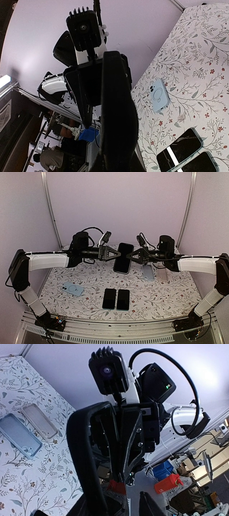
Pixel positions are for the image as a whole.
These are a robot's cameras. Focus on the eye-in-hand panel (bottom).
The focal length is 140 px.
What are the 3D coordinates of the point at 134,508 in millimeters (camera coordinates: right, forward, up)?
(84, 532, -341)

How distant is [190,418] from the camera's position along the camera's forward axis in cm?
35.6

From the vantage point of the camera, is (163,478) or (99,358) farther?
(163,478)

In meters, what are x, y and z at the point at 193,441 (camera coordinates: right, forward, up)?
(0.477, 0.741, -0.073)

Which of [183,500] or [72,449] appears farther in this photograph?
[183,500]

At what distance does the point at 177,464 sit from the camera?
4.315 feet

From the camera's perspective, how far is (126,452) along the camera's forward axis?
0.130 metres

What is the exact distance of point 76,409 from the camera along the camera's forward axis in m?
0.710

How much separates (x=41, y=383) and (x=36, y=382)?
0.029 metres

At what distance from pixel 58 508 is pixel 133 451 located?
282 millimetres

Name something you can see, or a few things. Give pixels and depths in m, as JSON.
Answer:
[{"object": "black case", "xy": [82, 466], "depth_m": 0.067}]

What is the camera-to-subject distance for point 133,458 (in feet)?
0.503

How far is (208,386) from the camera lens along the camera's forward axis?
1.941 feet

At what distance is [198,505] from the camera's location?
2.539 m

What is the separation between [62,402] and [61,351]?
0.851 ft

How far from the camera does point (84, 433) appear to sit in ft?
0.216

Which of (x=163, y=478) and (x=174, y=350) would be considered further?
(x=163, y=478)

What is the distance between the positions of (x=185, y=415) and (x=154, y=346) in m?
0.396
